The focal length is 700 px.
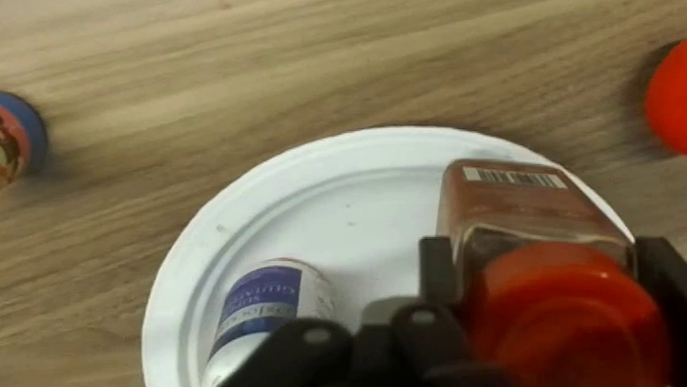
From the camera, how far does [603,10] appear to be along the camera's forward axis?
0.838 ft

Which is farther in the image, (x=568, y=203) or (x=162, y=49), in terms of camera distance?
(x=162, y=49)

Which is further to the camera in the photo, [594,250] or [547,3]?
[547,3]

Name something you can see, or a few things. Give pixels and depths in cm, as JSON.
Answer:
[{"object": "white plate", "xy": [340, 204], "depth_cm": 28.7}]

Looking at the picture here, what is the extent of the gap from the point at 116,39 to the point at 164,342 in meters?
0.122

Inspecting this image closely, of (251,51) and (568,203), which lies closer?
(568,203)

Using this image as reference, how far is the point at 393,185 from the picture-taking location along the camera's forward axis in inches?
11.14

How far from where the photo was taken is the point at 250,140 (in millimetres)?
281

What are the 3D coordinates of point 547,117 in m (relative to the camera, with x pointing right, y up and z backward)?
(0.081, 0.030, -0.272)

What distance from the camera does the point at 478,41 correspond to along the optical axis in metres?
0.262

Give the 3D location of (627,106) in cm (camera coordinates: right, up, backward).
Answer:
(11.3, 3.5, -26.8)

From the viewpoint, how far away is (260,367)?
0.364 ft

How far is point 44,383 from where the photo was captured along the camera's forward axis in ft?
1.074

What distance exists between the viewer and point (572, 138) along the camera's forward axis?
274mm

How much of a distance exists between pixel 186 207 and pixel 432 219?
10.0 centimetres

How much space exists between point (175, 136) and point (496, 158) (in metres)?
0.125

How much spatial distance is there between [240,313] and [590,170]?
15.0cm

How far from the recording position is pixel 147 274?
0.305 m
